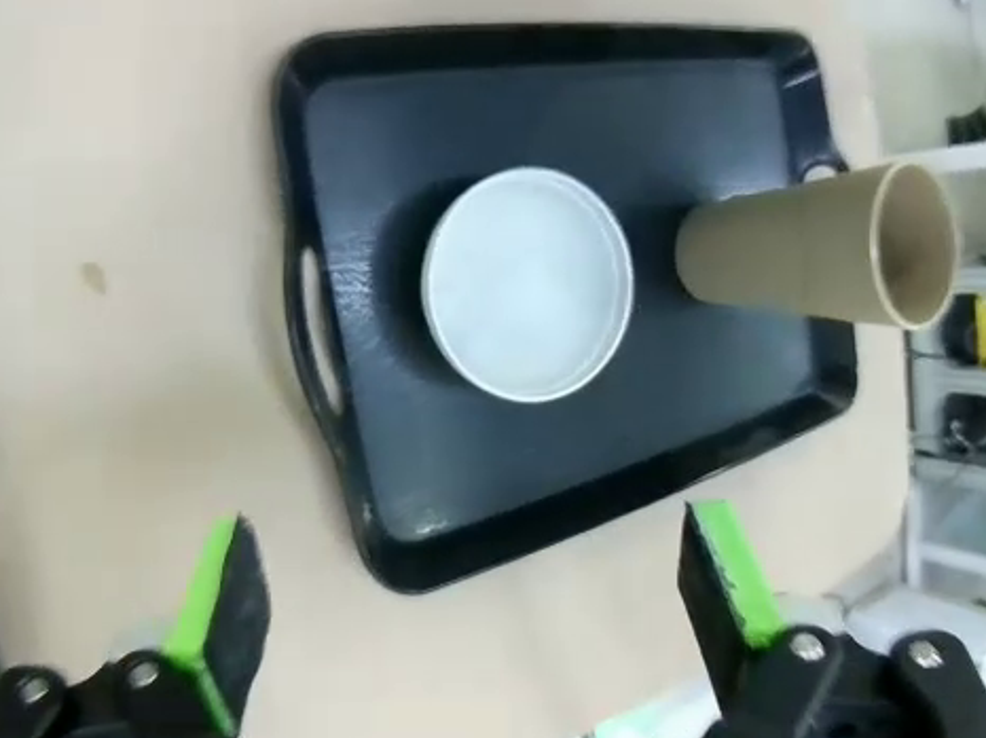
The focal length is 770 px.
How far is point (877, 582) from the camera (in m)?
2.094
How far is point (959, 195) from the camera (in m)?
2.237
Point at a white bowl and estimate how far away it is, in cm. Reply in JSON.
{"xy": [530, 280], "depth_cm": 41.6}
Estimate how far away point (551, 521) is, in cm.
43.1
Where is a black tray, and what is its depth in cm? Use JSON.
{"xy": [464, 481], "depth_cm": 41.8}
